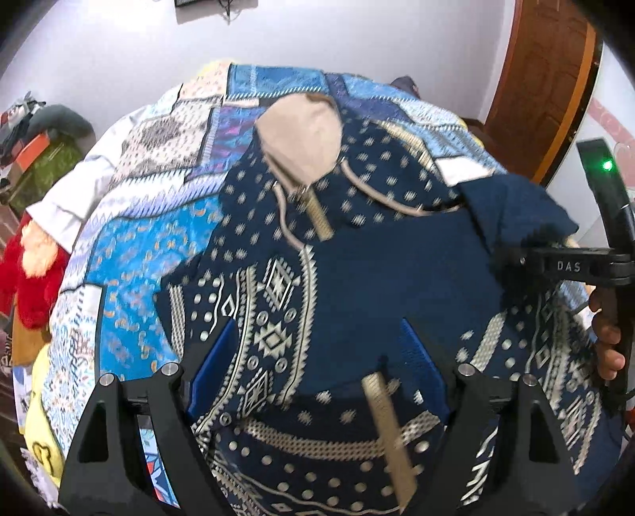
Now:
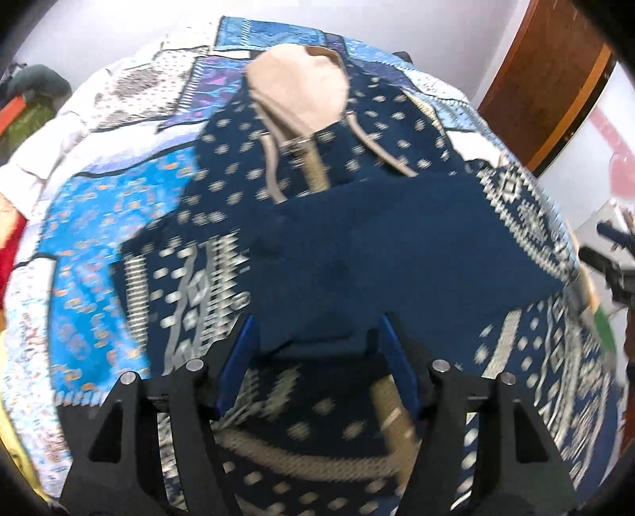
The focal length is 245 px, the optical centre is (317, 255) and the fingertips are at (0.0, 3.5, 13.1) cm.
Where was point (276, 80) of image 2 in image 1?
[281, 135]
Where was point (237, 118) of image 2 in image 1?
[252, 171]
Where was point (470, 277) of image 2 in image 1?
[452, 290]
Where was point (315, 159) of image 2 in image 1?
[315, 204]
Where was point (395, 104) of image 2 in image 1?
[382, 145]
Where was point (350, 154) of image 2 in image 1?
[344, 196]
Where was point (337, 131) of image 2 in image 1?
[330, 180]
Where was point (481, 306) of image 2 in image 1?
[465, 314]
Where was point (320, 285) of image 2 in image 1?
[322, 305]
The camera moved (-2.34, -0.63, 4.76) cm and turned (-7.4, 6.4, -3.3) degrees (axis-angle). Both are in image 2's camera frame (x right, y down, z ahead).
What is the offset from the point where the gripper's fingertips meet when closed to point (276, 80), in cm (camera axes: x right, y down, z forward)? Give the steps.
Same point in image 1: (281, 135)
Lens distortion: too large to triangulate
Depth by eye ≈ 21.4 cm
Right of the camera ≈ -4.6 cm
Down from the camera ≈ -19.1 cm
From the fingertips = (right, down, depth) − fingertips = (-4.6, -19.1, 21.4) − (0.0, 3.5, 13.1) = (-4.6, -22.6, 8.3) cm
Between the fingers? no
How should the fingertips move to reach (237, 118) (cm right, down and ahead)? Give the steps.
Same point in image 1: (252, 171)
Lens distortion: too large to triangulate
Depth by eye ≈ 21.5 cm
Right of the camera ≈ -8.3 cm
Down from the camera ≈ -14.2 cm
From the fingertips = (right, down, depth) − fingertips = (-8.3, -14.2, 21.5) − (0.0, 3.5, 13.1) = (-8.3, -17.7, 8.4) cm
Between the fingers? no
